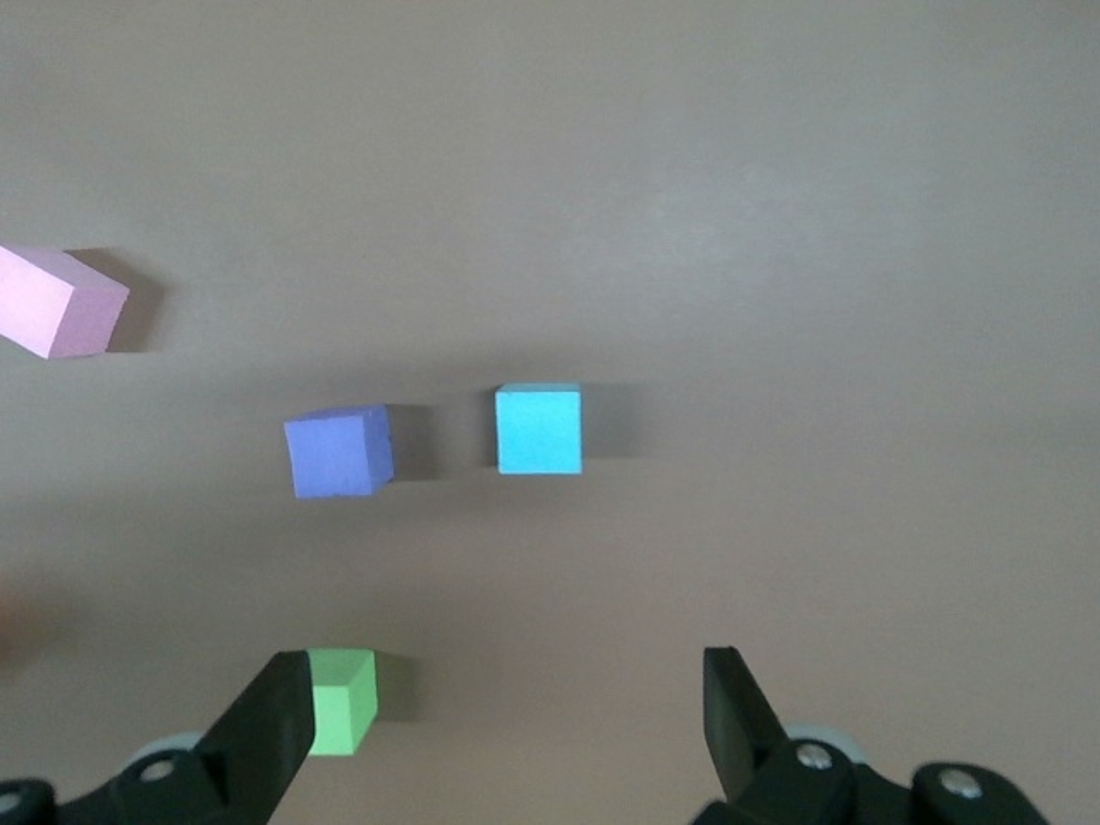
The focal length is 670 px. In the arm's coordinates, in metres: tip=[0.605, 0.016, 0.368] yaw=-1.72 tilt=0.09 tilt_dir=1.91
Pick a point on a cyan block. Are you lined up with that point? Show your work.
Cyan block: pixel (538, 428)
Spot straight below the gripper: (571, 429)
Error right in the picture ~ -0.022 m
Error up in the picture ~ 0.001 m
Picture right, in the arm's axes = (cos(yaw), sin(yaw)) = (cos(-1.72), sin(-1.72)) = (-0.149, -0.989)
Picture up, in the arm's axes = (-sin(yaw), cos(yaw)) = (0.989, -0.149)
Move = error right * picture right + error up * picture up = -0.022 * (-0.149, -0.989) + 0.001 * (0.989, -0.149) = (0.004, 0.022) m
Target = tip + move = (0.605, 0.016) + (0.004, 0.022) = (0.609, 0.038) m
Length of the move = sqrt(0.004**2 + 0.022**2) = 0.022 m
Lined up (within 0.02 m)? 0.022 >= 0.02, so no
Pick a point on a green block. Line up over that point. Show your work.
Green block: pixel (342, 698)
Spot straight below the gripper: (571, 429)
Error right in the picture ~ -0.177 m
Error up in the picture ~ -0.212 m
Picture right, in the arm's axes = (cos(yaw), sin(yaw)) = (cos(-1.72), sin(-1.72)) = (-0.149, -0.989)
Picture up, in the arm's axes = (-sin(yaw), cos(yaw)) = (0.989, -0.149)
Move = error right * picture right + error up * picture up = -0.177 * (-0.149, -0.989) + (-0.212) * (0.989, -0.149) = (-0.183, 0.207) m
Target = tip + move = (0.605, 0.016) + (-0.183, 0.207) = (0.422, 0.223) m
Length of the move = sqrt((-0.183)**2 + 0.207**2) = 0.276 m
Lined up already (within 0.02 m)? 0.276 >= 0.02, so no
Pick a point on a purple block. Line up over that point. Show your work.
Purple block: pixel (339, 451)
Spot straight below the gripper: (571, 429)
Error right in the picture ~ -0.167 m
Error up in the picture ~ -0.015 m
Picture right, in the arm's axes = (cos(yaw), sin(yaw)) = (cos(-1.72), sin(-1.72)) = (-0.149, -0.989)
Picture up, in the arm's axes = (-sin(yaw), cos(yaw)) = (0.989, -0.149)
Move = error right * picture right + error up * picture up = -0.167 * (-0.149, -0.989) + (-0.015) * (0.989, -0.149) = (0.010, 0.167) m
Target = tip + move = (0.605, 0.016) + (0.010, 0.167) = (0.615, 0.183) m
Length of the move = sqrt(0.010**2 + 0.167**2) = 0.167 m
Lined up already (within 0.02 m)? 0.167 >= 0.02, so no
